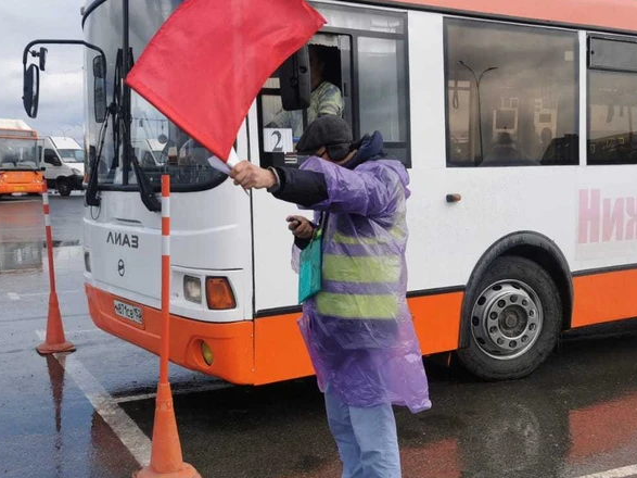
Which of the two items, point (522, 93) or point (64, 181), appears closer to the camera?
point (522, 93)

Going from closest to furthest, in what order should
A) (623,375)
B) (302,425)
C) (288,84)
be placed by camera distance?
(288,84), (302,425), (623,375)

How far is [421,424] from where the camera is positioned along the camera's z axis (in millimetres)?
5247

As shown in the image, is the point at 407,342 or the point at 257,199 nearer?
the point at 407,342

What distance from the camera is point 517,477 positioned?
439 cm

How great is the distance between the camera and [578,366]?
6.76 metres

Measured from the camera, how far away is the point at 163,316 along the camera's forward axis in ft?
13.6

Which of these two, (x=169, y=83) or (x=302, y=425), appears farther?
(x=302, y=425)

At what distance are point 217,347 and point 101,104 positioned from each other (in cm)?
212

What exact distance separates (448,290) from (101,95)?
9.12ft

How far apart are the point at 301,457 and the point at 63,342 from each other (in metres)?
3.42

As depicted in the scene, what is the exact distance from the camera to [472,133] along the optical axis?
564 centimetres

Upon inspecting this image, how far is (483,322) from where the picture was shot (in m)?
5.88

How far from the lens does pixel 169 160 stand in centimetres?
498

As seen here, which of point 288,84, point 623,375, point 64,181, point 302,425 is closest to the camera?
point 288,84

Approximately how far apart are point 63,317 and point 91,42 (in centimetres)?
404

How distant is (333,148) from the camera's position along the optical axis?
3.44 metres

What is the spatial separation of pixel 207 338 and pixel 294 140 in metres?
1.26

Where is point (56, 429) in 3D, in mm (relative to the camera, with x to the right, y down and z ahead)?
(-1678, 1222, 5172)

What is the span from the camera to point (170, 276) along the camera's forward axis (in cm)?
495

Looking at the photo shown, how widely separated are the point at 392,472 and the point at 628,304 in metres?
3.84

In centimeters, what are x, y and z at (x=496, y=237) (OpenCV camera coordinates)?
(125, -1, 577)

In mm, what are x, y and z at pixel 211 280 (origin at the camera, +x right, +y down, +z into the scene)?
(-616, 240, 4652)
